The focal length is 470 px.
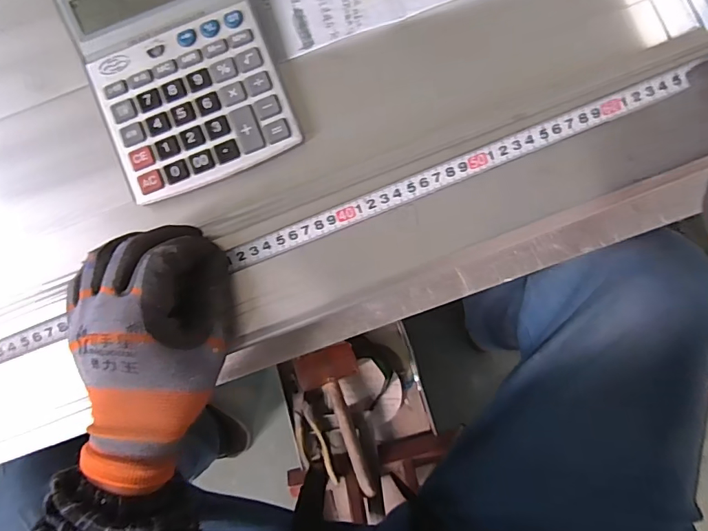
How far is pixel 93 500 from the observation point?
267mm

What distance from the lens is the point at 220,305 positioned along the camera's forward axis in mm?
313

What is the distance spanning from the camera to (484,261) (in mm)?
423

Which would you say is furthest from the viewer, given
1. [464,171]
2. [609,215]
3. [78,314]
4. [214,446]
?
[214,446]

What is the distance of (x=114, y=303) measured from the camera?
0.889ft

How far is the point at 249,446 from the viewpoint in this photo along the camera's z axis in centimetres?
91.8

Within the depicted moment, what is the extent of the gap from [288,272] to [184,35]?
0.212 metres

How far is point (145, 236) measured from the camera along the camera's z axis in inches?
11.89

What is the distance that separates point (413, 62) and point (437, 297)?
0.650 ft

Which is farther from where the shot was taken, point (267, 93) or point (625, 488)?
point (625, 488)

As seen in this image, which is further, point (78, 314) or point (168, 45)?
point (168, 45)

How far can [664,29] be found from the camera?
393 millimetres

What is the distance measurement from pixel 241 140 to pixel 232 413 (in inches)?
27.04

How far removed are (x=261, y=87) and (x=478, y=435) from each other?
0.380 meters

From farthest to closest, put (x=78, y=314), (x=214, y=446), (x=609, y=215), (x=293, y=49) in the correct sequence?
(x=214, y=446) → (x=609, y=215) → (x=293, y=49) → (x=78, y=314)

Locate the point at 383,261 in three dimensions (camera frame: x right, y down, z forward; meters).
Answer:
(0.020, -0.003, 0.344)

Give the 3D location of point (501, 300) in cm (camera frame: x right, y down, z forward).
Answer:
(24.2, 5.7, 80.9)

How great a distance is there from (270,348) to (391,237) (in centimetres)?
15.7

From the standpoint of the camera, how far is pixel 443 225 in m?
0.341

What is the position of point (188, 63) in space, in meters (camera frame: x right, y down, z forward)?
(-0.134, -0.162, 0.365)

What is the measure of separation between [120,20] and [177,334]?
0.270 meters

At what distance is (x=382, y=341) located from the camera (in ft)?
2.835

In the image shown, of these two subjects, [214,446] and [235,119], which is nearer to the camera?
[235,119]
